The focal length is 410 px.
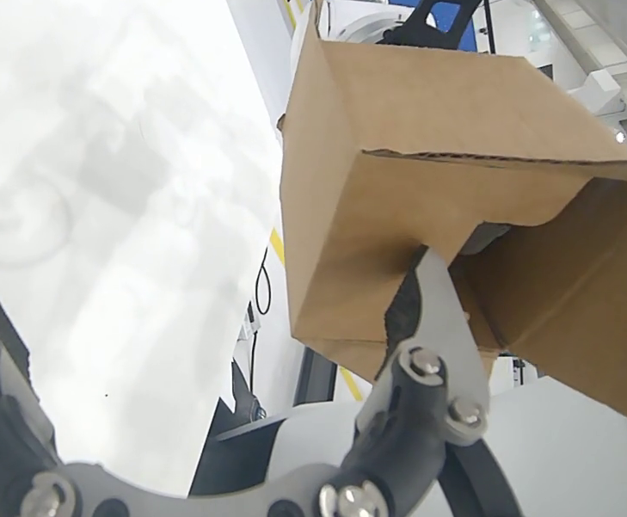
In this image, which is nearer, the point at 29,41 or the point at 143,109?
the point at 29,41

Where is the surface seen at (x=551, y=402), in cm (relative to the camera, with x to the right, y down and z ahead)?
(23.7, 14.4, 48.6)

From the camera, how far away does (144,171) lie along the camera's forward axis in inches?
15.29

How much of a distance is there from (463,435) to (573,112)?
0.342 feet

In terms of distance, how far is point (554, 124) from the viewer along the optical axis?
0.422 ft

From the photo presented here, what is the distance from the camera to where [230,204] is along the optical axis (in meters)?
0.563

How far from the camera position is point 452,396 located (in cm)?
9.3

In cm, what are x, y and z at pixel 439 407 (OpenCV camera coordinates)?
(2.3, 2.8, 8.7)

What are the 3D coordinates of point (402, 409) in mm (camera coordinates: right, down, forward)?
(16, 28, 85)

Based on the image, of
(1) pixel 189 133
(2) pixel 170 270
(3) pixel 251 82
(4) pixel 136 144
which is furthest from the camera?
(3) pixel 251 82

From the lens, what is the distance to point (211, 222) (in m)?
0.509

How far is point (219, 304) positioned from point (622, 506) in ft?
1.339

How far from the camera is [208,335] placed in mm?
485

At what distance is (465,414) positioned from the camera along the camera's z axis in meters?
0.090

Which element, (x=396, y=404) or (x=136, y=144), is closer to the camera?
(x=396, y=404)

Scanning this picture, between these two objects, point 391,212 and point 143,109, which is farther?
point 143,109

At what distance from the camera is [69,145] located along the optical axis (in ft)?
0.973

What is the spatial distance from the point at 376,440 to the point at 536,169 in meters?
0.076

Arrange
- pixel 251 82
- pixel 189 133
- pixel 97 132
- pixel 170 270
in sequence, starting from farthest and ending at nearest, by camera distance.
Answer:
pixel 251 82
pixel 189 133
pixel 170 270
pixel 97 132

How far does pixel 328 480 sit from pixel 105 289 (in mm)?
316

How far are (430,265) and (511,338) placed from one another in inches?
2.55

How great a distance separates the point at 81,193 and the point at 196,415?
0.903ft

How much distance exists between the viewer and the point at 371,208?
115mm
